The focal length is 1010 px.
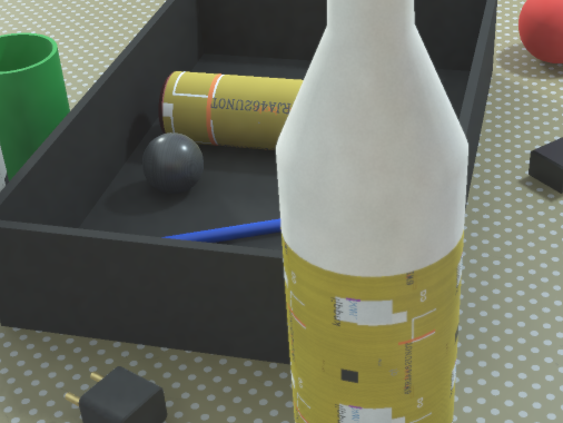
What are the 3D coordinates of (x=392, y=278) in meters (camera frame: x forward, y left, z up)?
(0.392, -0.043, -0.026)

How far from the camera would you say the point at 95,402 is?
1.708ft

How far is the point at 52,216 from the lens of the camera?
65.2 cm

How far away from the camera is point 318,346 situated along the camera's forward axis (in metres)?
0.423

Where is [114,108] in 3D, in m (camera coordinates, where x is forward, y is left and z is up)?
(0.729, 0.120, 0.074)

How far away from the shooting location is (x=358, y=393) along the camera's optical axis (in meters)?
0.427

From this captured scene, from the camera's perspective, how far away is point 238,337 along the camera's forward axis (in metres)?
0.570

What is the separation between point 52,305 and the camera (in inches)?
23.34

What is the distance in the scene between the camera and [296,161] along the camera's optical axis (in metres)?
0.384

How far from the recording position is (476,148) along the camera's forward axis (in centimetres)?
74.3

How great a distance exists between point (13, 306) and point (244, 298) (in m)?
0.147

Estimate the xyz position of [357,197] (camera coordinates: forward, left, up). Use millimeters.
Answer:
(371, -28, 5)

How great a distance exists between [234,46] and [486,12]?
0.233 meters

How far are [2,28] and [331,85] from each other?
0.692 m

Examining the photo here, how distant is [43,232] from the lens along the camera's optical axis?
0.562 meters
